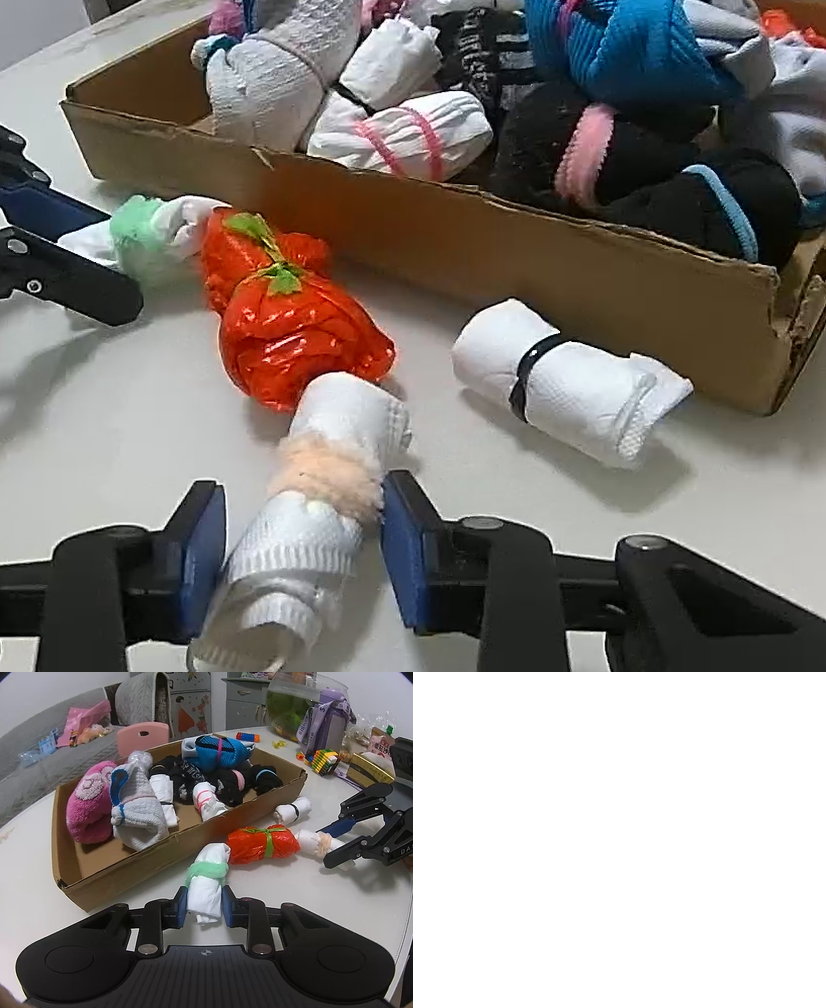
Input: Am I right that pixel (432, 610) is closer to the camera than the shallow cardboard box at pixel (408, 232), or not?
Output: yes
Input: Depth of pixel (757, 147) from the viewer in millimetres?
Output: 222 millimeters
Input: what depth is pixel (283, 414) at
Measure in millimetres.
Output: 205 millimeters
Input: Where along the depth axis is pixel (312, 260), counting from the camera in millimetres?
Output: 213 millimeters
